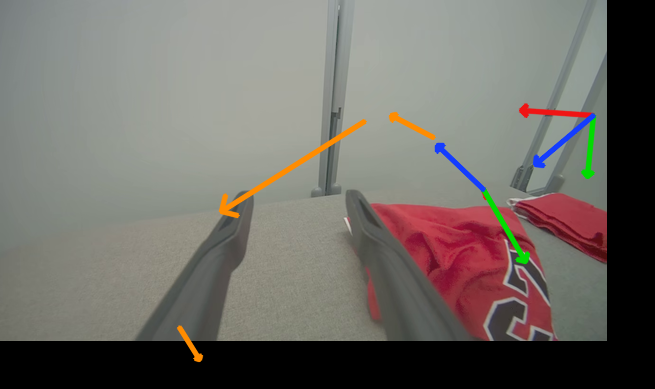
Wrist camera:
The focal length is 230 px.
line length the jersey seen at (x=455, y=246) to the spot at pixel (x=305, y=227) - 21.2 cm.
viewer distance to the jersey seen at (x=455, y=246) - 21.1 cm.
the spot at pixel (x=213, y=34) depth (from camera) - 52.9 cm.
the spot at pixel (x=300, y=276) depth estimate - 27.8 cm.
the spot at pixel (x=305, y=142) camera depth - 71.0 cm.
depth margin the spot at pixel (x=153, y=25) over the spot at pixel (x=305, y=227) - 11.4 cm.
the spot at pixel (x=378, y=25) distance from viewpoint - 63.3 cm.
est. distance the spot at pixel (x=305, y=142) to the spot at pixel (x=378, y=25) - 37.9 cm.
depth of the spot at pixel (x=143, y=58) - 50.6 cm.
